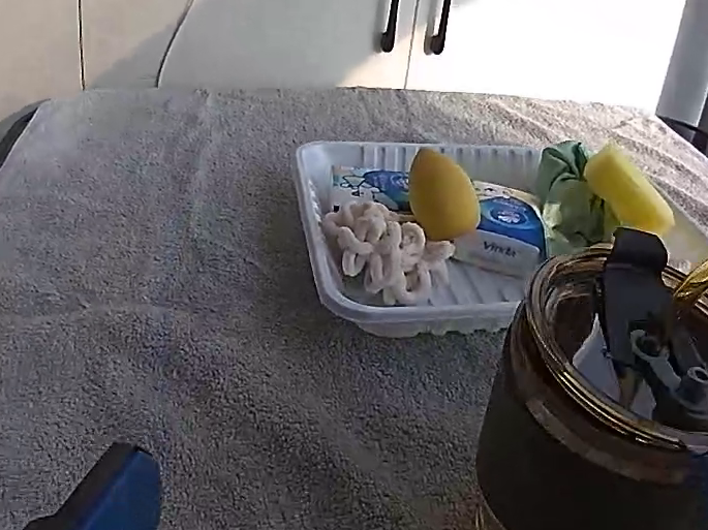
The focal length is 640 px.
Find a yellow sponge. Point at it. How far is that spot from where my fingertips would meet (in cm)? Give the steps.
Where the fingertips would meet: at (417, 435), depth ≈ 13.1 cm
Yellow sponge: at (617, 180), depth ≈ 38.6 cm
Forward = object depth - fingertip depth = 38.6 - 13.1 = 25.5 cm
Right of the fingertips ≈ 12.5 cm
Down from the fingertips ≈ -9.1 cm
Straight-line distance = sqrt(forward^2 + right^2 + down^2) = sqrt(25.5^2 + 12.5^2 + (-9.1)^2) = 29.8 cm
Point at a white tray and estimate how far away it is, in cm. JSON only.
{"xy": [456, 311], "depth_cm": 30.5}
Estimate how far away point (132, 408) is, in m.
0.257
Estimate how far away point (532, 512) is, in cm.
18.1
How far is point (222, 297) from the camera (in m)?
0.336
